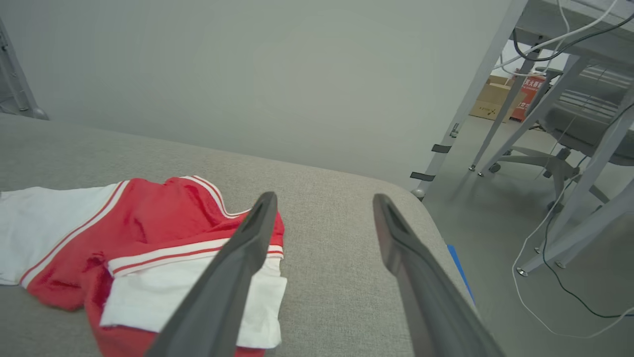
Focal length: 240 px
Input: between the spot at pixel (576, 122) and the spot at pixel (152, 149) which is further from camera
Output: The spot at pixel (576, 122).
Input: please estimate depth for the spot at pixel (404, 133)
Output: 623 mm.
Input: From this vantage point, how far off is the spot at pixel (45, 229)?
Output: 248 mm.
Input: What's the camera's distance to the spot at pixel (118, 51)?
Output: 576 mm.
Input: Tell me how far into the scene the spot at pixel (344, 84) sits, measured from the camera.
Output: 568 mm.
